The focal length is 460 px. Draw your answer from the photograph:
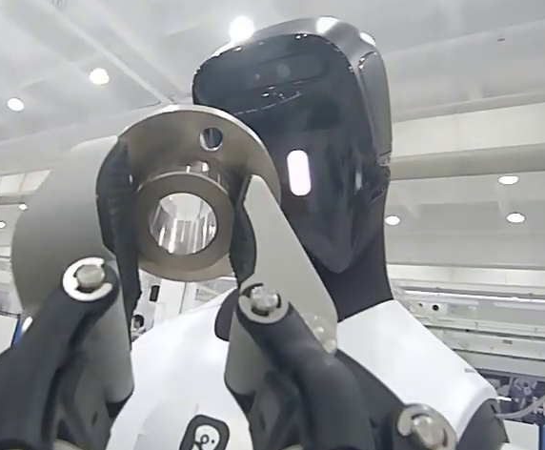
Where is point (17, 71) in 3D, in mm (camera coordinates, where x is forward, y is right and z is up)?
(4819, -2989, 1823)

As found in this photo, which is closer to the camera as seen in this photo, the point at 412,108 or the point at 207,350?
the point at 207,350

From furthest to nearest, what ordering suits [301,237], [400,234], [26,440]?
[400,234]
[301,237]
[26,440]

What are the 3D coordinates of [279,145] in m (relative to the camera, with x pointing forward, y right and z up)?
(0.378, 0.006, 0.065)

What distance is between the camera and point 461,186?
528.0 cm

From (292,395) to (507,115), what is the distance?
16.929 feet

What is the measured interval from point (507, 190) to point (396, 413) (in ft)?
18.430

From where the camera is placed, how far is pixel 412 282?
6553 millimetres

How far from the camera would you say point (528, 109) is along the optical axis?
4.559m

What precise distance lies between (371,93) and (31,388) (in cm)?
35.1

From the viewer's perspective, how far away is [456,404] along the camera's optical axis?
0.319 metres

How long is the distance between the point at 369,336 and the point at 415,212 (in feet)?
18.966

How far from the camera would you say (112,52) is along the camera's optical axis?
4352 millimetres

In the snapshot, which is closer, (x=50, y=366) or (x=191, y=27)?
(x=50, y=366)

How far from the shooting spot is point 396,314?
1.310 ft

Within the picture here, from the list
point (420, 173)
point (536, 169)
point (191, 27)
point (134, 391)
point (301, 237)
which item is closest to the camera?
point (134, 391)

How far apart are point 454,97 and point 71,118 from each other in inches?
180.32

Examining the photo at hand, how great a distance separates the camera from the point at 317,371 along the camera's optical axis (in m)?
0.084

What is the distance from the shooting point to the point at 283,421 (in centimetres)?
8.5

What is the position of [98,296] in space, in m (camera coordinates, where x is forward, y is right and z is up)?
(0.085, -0.033, -0.014)

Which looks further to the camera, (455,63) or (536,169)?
(536,169)

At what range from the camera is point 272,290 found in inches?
3.80
